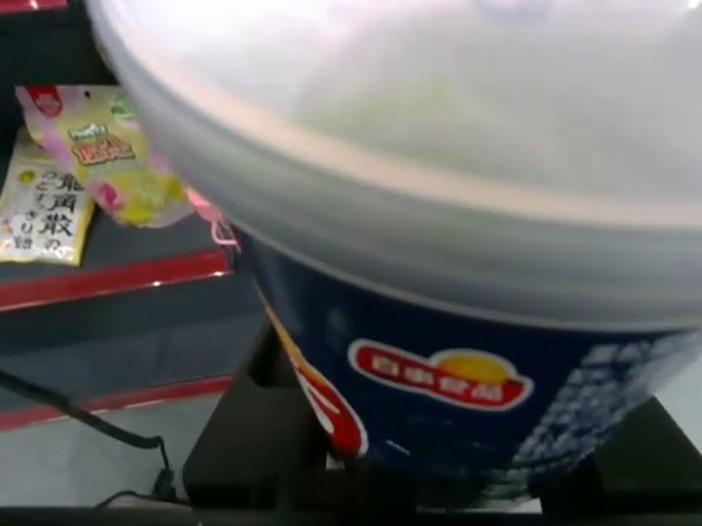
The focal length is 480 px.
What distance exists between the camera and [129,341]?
1049mm

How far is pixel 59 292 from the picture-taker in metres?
0.703

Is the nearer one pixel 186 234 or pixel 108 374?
pixel 186 234

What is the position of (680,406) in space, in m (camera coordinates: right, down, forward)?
(0.773, 0.338, 1.078)

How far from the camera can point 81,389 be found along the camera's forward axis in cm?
101.5

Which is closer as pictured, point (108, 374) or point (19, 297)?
point (19, 297)

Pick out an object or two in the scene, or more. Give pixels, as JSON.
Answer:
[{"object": "blue chip can", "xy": [500, 364]}, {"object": "pale lid", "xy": [500, 132]}]

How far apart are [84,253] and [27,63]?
29.2 centimetres

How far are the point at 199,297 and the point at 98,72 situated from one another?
49.3cm

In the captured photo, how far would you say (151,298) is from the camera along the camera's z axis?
1.068m

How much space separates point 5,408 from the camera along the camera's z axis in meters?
1.011

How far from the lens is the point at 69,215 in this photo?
2.308ft

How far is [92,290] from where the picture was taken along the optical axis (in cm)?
70.2

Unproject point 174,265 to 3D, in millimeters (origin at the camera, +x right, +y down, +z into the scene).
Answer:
(-251, 3, 698)

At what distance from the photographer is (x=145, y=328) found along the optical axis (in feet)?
3.471

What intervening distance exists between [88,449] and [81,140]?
73.1 centimetres

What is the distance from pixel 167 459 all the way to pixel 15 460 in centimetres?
31.1
